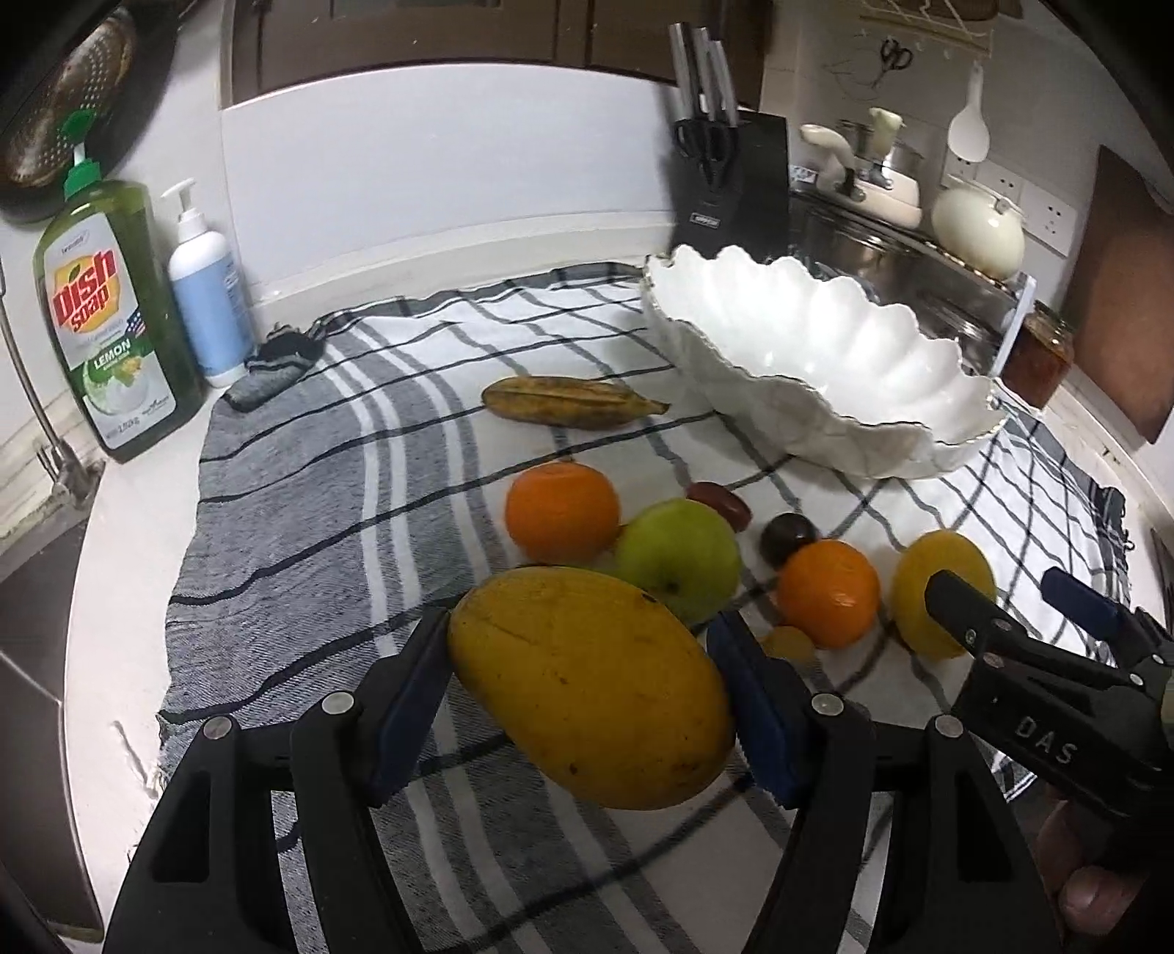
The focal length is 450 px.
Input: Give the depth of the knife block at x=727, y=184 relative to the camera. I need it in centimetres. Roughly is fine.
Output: The depth is 41 cm.
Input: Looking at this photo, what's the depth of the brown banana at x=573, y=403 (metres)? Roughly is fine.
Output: Around 0.24 m.
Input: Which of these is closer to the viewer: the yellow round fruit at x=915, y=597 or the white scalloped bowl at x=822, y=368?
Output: The yellow round fruit.
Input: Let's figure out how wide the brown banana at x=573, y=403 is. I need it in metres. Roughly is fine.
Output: Approximately 0.03 m.
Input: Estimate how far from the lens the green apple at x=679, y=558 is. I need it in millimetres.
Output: That's 151 mm.
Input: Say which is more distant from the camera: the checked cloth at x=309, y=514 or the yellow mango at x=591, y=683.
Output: Looks like the checked cloth.
